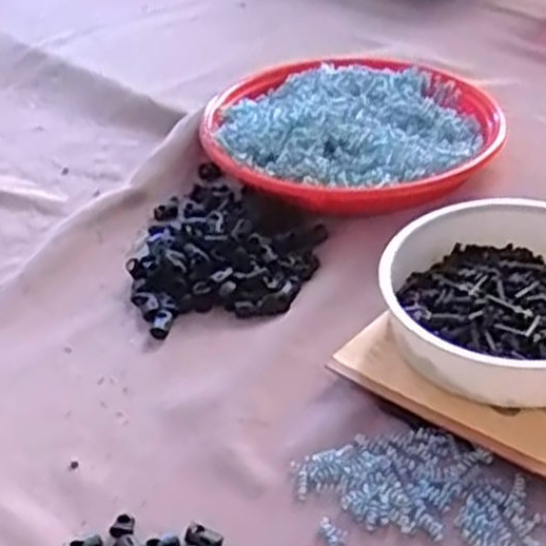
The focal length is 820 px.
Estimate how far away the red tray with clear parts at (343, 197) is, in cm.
71.4
